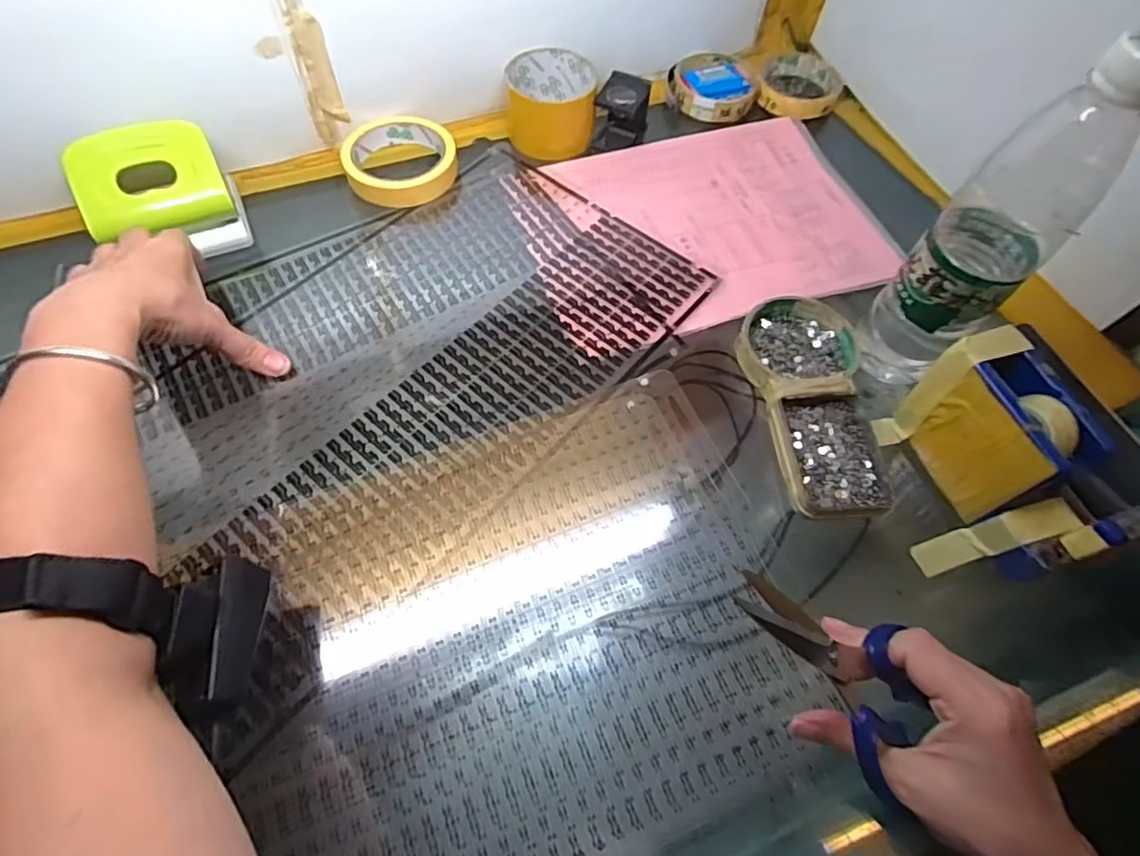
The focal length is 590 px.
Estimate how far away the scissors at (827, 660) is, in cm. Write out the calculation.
Edge pixels: (750, 600), (908, 818)
True size across the line of sight: about 12.0 cm
Apparent size = sqrt((908 - 750)^2 + (818 - 600)^2) = 269 px
Depth = focal length * true size / apparent size = 590 * 12.0 / 269 = 26.3 cm
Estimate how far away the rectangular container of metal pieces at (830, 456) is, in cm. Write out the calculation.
Edge pixels: (829, 396), (829, 516)
True size across the line of sight: about 7.9 cm
Apparent size = 516 - 396 = 120 px
Depth = focal length * true size / apparent size = 590 * 7.9 / 120 = 38.8 cm
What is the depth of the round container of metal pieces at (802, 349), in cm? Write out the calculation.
Edge pixels: (735, 349), (856, 349)
True size across the line of sight: about 8.8 cm
Apparent size = 856 - 735 = 121 px
Depth = focal length * true size / apparent size = 590 * 8.8 / 121 = 42.9 cm
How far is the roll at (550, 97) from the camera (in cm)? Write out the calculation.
Edge pixels: (550, 46), (550, 162)
True size across the line of sight: about 10.4 cm
Apparent size = 162 - 46 = 116 px
Depth = focal length * true size / apparent size = 590 * 10.4 / 116 = 52.9 cm
